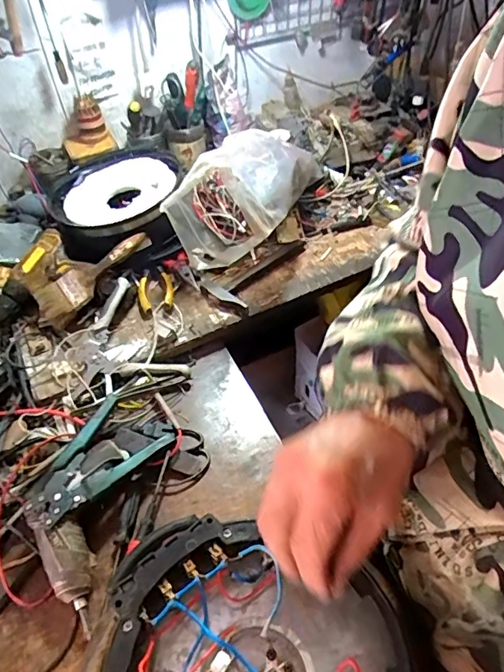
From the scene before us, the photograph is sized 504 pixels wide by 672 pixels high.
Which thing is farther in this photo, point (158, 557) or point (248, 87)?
point (248, 87)

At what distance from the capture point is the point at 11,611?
52.9 centimetres

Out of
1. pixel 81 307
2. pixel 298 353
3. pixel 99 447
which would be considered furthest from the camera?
pixel 298 353

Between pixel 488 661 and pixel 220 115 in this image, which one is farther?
pixel 220 115

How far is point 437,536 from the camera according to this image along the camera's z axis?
37.0 cm

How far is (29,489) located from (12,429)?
102 millimetres

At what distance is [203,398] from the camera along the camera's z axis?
0.73m

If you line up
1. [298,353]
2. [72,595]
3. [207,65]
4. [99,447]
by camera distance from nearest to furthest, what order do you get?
[72,595], [99,447], [207,65], [298,353]

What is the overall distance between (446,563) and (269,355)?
1.25m

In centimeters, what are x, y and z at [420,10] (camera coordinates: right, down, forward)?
(35.2, -67.9, 103.0)

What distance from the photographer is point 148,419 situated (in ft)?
2.29

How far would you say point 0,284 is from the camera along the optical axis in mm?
837

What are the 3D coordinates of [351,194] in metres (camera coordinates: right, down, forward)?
(0.206, -0.294, 1.026)

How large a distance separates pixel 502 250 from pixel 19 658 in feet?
1.89

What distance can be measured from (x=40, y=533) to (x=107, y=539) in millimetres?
75

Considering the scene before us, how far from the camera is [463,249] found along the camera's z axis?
295mm

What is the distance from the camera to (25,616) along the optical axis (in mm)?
525

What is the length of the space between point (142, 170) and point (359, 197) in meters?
0.44

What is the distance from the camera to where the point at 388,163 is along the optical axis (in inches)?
43.34

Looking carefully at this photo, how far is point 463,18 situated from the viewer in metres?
1.04

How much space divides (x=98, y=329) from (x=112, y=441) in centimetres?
18.1

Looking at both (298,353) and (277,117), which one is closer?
(277,117)

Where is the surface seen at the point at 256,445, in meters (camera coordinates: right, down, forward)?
(0.007, 0.148, 0.666)
